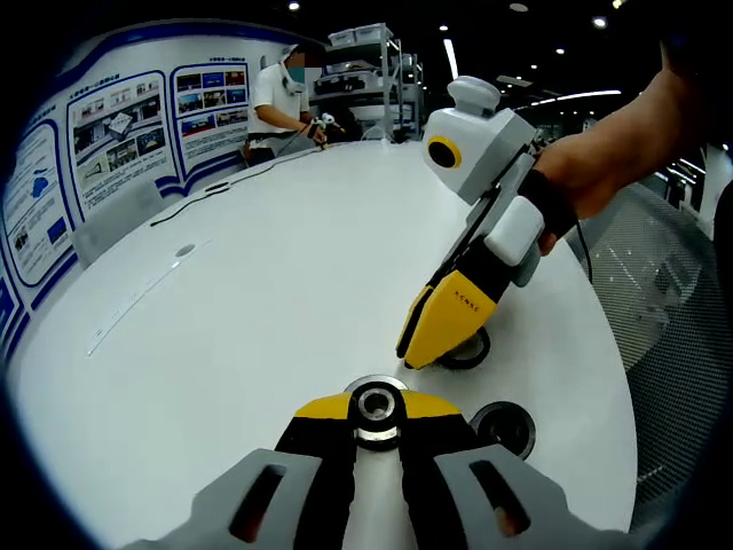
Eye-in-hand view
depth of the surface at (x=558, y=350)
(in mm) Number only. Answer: 149
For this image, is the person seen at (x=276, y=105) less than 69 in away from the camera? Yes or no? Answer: Yes
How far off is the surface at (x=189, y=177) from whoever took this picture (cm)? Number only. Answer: 160.4
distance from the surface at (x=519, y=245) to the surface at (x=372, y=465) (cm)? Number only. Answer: 13.6
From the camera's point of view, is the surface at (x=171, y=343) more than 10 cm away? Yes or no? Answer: Yes
